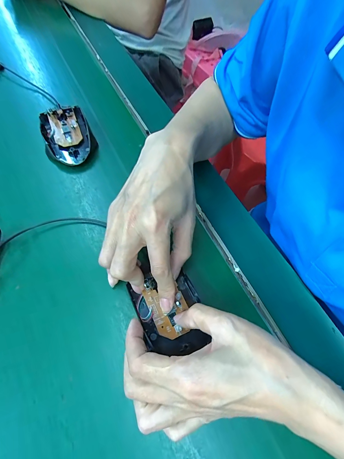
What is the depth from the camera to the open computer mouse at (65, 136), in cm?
32.2
